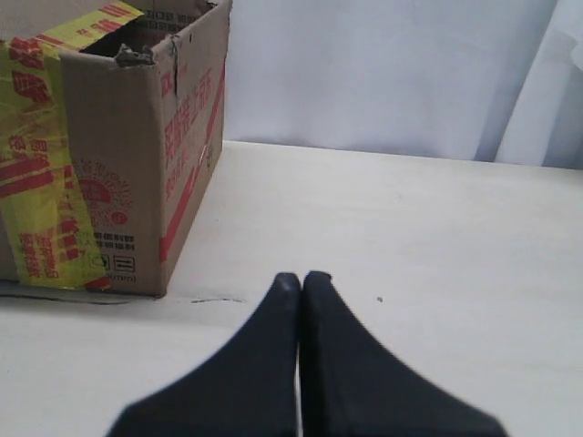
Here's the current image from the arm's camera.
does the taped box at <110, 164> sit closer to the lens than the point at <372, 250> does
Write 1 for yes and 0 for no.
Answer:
1
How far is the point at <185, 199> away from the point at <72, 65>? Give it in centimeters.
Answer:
17.3 cm or so.
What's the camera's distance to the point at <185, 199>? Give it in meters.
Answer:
Roughly 0.428 m from the viewpoint.
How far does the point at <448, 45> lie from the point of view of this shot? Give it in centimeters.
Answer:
About 62.8 cm from the camera.
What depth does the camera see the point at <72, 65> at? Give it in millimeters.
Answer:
Somewhere near 281 mm.
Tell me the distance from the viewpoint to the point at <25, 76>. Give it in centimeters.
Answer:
The point at <25, 76> sits about 28.4 cm away.
